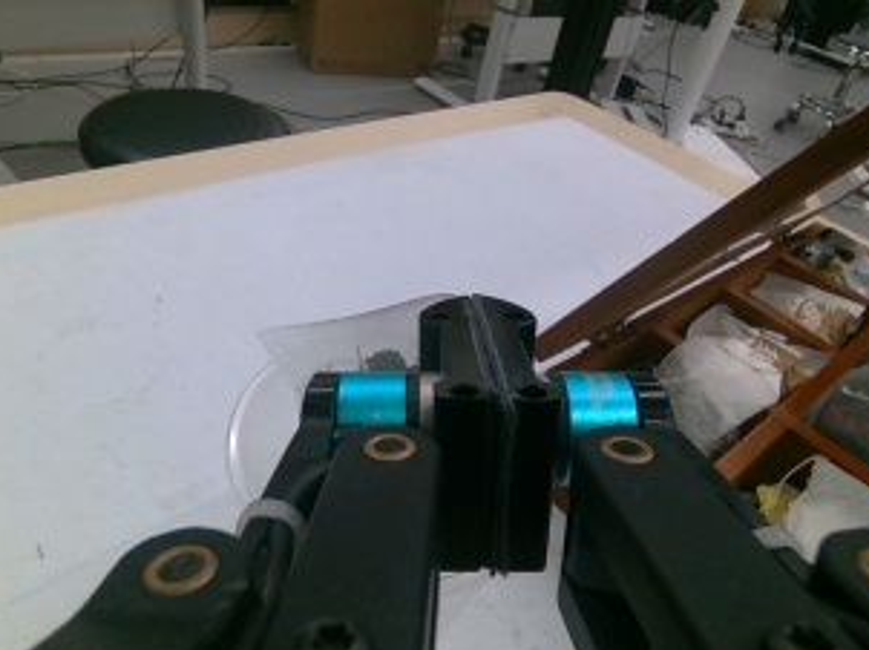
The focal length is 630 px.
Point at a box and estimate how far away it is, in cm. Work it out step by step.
Position in the image: (364, 35)
Opposite edges: (297, 38), (438, 38)
Size in pixels = 438 - 297 = 141 px
True size ≈ 55.7 cm
Distance from the camera = focal length × true size / size in pixels = 630 × 55.7 / 141 = 248.9 cm
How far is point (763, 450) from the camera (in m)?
0.217
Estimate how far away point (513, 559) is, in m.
0.088
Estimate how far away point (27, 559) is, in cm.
19.7
